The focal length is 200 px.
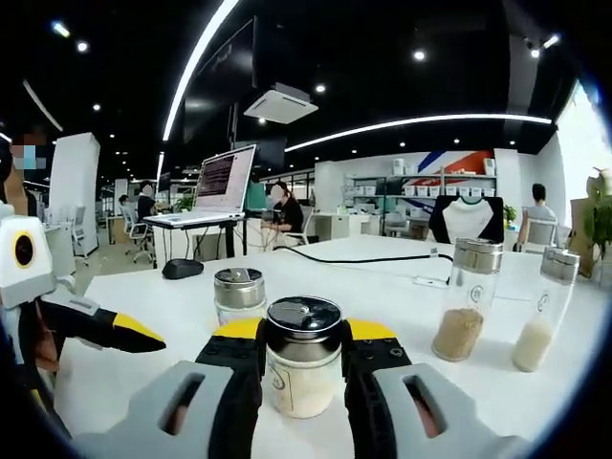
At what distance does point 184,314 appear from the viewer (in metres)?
0.23

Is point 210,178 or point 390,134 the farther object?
point 390,134

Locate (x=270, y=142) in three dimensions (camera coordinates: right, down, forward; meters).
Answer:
(-0.336, -0.852, 1.850)

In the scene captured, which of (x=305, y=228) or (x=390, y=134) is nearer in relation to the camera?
(x=305, y=228)

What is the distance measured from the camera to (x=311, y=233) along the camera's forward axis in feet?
14.54

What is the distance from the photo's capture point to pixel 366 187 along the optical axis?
207.24 inches

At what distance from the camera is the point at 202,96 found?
0.64m

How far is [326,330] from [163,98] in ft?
13.30

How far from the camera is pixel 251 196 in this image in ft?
5.98

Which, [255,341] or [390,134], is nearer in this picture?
[255,341]

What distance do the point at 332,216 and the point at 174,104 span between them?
3312mm

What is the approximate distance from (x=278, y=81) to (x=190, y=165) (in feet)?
12.61

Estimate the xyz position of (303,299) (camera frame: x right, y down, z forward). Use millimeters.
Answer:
(0, 44, 121)

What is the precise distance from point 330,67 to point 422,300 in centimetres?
307.1

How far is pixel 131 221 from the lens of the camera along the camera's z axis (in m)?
2.54

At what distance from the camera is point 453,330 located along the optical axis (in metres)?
0.14

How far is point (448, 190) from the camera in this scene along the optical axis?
12.310ft

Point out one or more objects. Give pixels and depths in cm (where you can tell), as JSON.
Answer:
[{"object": "black cable", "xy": [363, 261]}, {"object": "laptop", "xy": [225, 180], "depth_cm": 68.5}, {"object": "short seasoning jar", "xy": [302, 368], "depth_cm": 9.1}]
